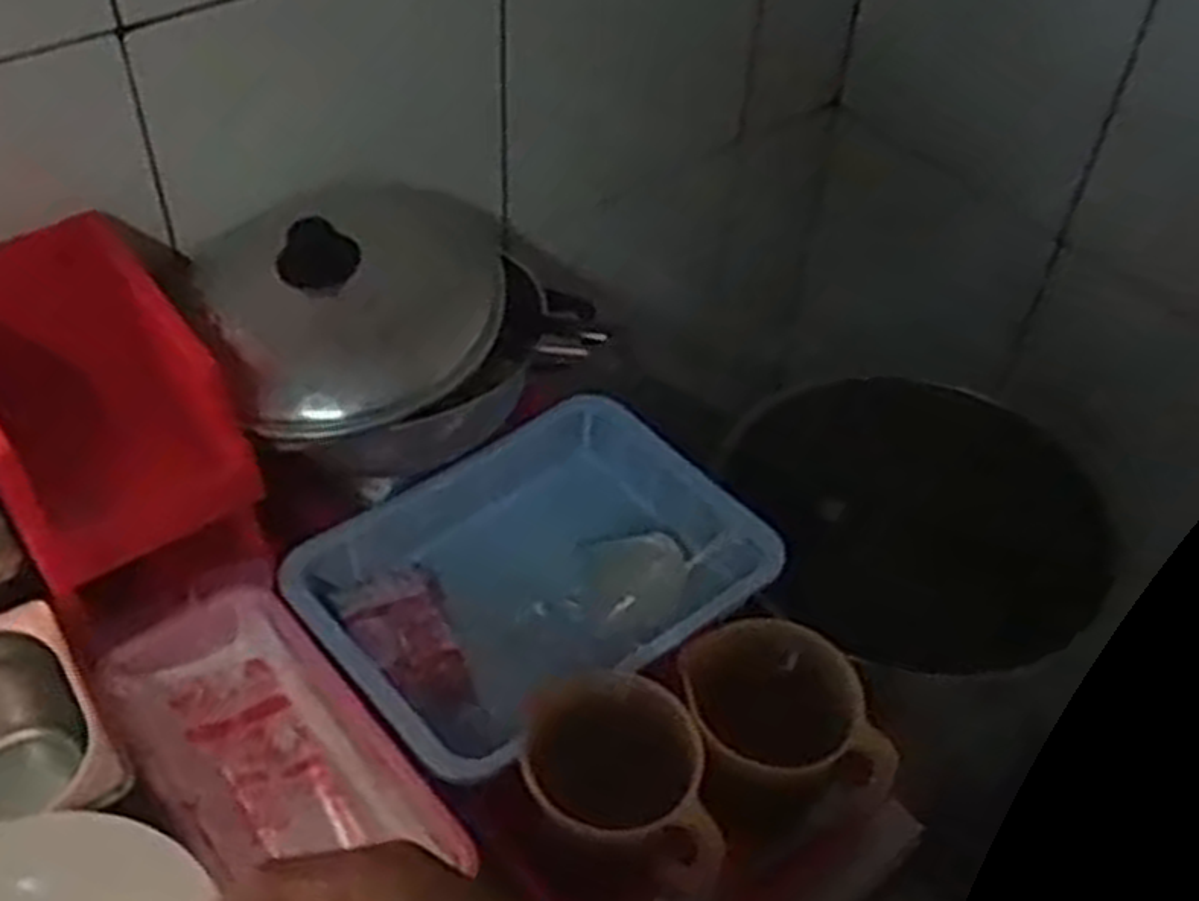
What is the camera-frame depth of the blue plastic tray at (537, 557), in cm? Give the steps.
Opposite edges: (361, 693), (695, 465)
Actual size across the view ≈ 28.8 cm
Apparent size = √((695 - 361)² + (693 - 465)²) = 404 px
Focal length ≈ 1220 px
Distance from the camera = focal length · actual size / apparent size = 1220 · 28.8 / 404 = 87.0 cm
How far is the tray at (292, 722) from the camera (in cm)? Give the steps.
Opposite edges: (235, 586), (468, 874)
Actual size across the view ≈ 22.5 cm
Apparent size = √((468 - 235)² + (874 - 586)²) = 370 px
Distance from the camera = focal length · actual size / apparent size = 1220 · 22.5 / 370 = 74.2 cm
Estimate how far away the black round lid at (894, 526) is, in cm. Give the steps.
Opposite edges: (724, 485), (1095, 485)
Actual size across the view ≈ 36.4 cm
Apparent size = 1095 - 724 = 371 px
Distance from the camera = focal length · actual size / apparent size = 1220 · 36.4 / 371 = 119.7 cm
